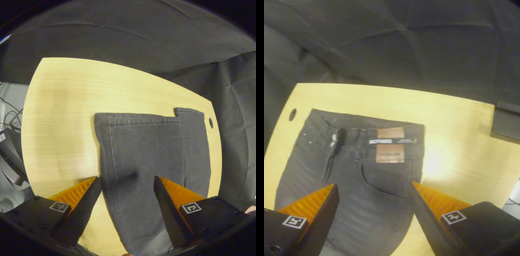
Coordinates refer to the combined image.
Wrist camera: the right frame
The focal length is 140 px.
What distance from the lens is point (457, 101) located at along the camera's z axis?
21.0cm

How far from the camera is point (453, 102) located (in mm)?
212

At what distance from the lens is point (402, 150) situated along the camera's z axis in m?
0.21

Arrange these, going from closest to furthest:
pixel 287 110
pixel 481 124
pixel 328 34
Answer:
1. pixel 481 124
2. pixel 328 34
3. pixel 287 110

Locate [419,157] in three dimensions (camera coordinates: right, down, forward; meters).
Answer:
(0.042, 0.049, 0.200)

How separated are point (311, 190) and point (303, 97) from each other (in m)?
0.38

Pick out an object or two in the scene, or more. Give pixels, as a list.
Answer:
- jeans (361, 174)

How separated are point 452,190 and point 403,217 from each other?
83 millimetres

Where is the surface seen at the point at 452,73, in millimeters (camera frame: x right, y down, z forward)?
(209, -204, 406)

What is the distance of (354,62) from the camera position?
53.9 centimetres

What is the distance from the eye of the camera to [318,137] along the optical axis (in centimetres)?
28.9

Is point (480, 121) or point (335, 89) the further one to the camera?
point (335, 89)

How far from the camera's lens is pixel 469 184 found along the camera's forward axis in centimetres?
16.2

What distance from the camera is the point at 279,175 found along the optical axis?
1.120ft

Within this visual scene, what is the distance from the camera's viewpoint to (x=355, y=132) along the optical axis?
0.24 metres

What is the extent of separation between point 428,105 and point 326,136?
215 millimetres

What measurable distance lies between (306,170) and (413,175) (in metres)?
0.24

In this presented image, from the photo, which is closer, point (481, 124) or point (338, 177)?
point (481, 124)
